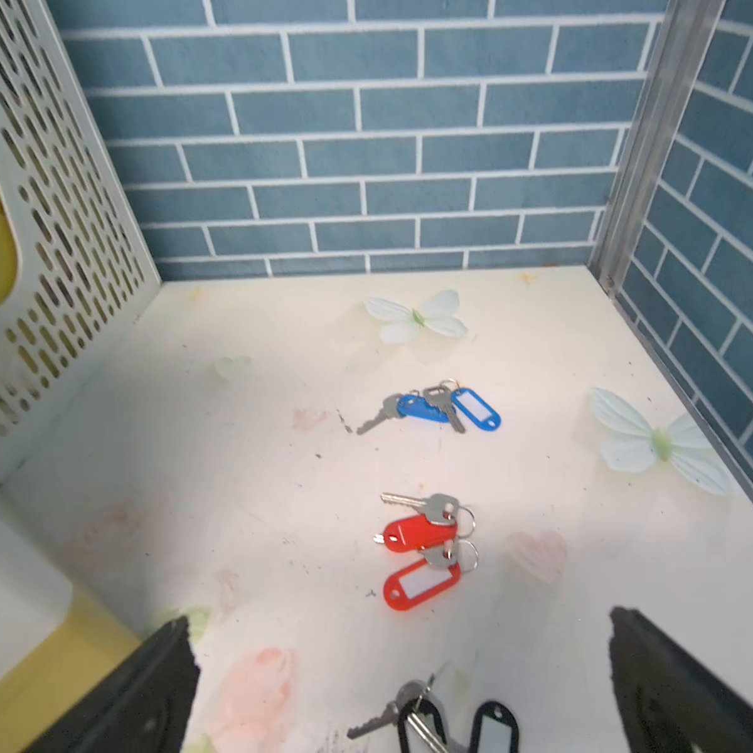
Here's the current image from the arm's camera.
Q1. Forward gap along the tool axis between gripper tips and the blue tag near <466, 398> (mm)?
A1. 262 mm

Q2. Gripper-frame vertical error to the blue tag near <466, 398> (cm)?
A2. Down by 8.2 cm

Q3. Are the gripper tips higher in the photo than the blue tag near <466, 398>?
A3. No

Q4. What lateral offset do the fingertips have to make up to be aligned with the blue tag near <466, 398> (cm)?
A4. Right by 6.2 cm

